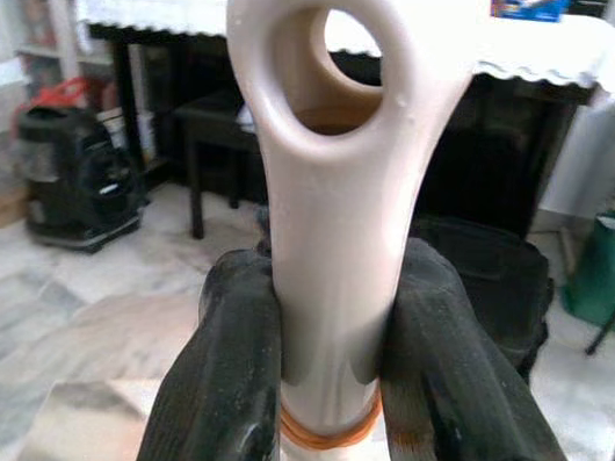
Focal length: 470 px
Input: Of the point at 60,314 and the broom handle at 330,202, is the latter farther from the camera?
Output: No.
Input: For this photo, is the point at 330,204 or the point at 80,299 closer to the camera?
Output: The nearer one is the point at 330,204.
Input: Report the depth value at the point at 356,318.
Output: About 0.076 m from the camera.
